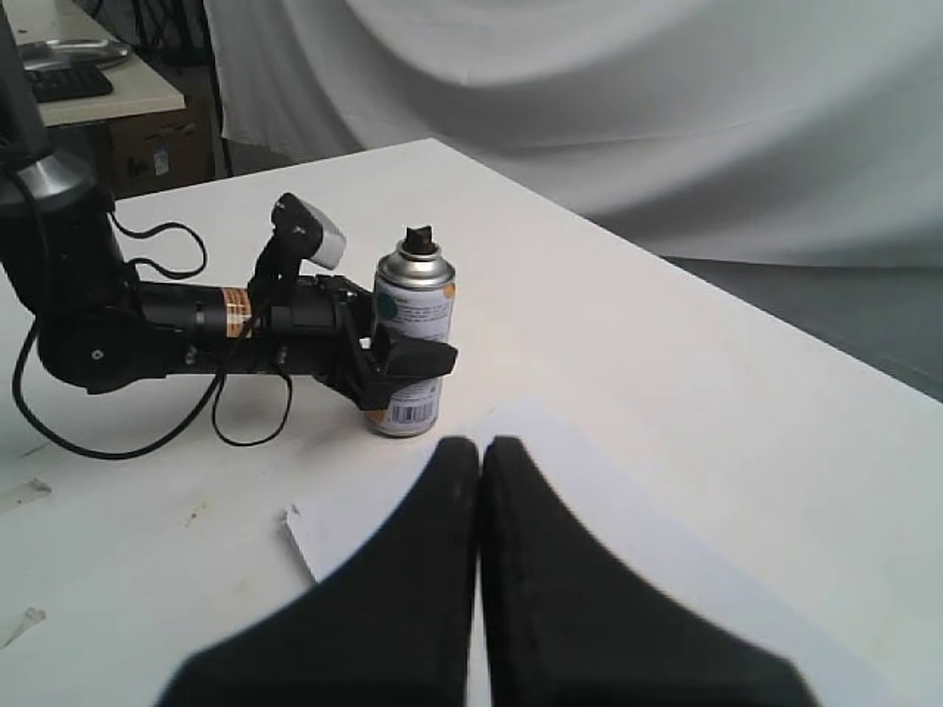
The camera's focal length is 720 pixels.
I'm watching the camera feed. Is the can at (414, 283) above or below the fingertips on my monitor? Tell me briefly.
In the picture, the can at (414, 283) is above the fingertips.
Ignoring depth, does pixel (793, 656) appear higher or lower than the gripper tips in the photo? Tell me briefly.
In the photo, pixel (793, 656) appears lower than the gripper tips.
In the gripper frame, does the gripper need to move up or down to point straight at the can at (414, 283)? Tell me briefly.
The gripper should go down.
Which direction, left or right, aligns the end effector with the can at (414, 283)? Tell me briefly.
Measured against the claw, the can at (414, 283) lies left.
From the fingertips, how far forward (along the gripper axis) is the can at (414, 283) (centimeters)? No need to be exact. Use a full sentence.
The axial distance from the jaws to the can at (414, 283) is 35 cm.
